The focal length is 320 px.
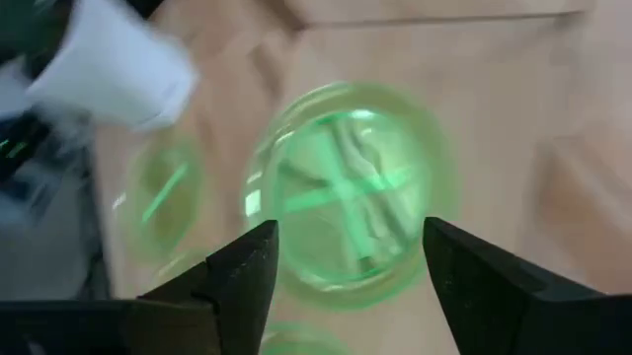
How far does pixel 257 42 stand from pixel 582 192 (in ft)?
1.12

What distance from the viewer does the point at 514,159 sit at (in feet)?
0.61

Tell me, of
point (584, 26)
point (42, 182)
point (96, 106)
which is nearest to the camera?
point (584, 26)

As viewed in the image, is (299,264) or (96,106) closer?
(299,264)

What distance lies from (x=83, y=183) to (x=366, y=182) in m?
0.49

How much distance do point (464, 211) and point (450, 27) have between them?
127 mm

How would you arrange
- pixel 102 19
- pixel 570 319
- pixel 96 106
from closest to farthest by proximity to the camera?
pixel 570 319
pixel 102 19
pixel 96 106

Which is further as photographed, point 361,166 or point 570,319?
point 361,166

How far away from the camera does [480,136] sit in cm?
19.6

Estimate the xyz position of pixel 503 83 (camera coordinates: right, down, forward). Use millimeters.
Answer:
(111, -59, 196)

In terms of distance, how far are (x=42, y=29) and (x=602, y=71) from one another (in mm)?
471

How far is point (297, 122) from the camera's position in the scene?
0.25 metres

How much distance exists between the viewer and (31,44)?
308 mm

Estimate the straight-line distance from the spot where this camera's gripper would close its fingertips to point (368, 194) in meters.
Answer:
0.12

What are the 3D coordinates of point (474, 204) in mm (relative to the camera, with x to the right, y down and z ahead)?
(91, 15, 191)

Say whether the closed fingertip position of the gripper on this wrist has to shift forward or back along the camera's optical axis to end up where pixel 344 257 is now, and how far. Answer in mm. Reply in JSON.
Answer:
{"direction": "forward", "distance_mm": 110}

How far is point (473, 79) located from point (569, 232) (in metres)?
0.12

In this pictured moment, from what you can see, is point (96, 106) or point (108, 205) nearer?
point (96, 106)

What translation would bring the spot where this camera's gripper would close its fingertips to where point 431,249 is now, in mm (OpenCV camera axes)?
(23, 3, -11)

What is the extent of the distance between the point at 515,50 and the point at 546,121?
49mm

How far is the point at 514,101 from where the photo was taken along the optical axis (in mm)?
191

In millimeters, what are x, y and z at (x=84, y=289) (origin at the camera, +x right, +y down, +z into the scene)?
(-309, 143, 411)

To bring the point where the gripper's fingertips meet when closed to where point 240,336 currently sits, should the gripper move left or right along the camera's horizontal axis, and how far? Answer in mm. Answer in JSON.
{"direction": "left", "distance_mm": 29}

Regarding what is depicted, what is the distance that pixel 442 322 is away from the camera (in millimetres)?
188

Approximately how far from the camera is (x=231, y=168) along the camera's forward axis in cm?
35.5

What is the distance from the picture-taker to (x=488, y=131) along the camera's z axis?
0.639ft

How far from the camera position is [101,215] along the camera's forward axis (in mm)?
460
